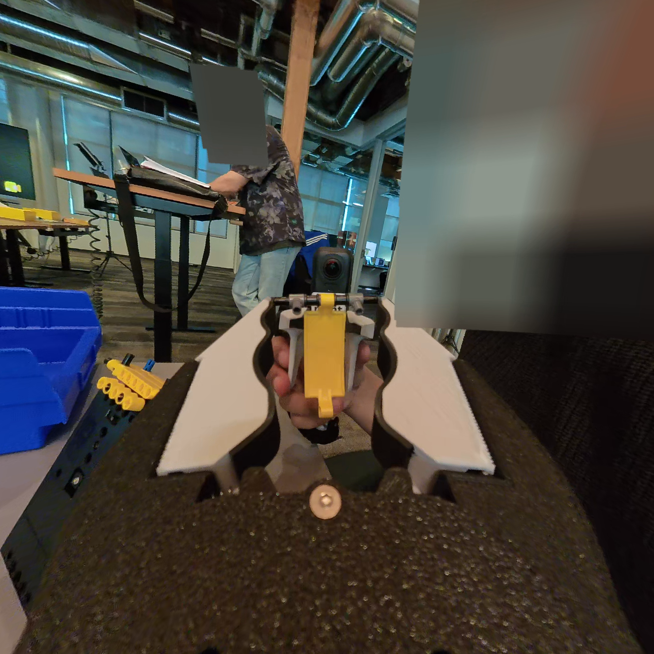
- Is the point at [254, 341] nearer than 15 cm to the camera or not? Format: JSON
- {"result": true}
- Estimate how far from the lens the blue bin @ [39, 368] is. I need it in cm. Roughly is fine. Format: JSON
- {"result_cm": 22}
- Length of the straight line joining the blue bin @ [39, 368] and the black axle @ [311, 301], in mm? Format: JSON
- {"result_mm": 238}
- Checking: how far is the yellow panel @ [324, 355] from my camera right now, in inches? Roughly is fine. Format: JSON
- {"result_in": 6}
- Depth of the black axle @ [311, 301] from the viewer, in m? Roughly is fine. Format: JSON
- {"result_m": 0.15}
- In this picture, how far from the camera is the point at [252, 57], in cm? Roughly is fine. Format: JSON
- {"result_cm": 304}
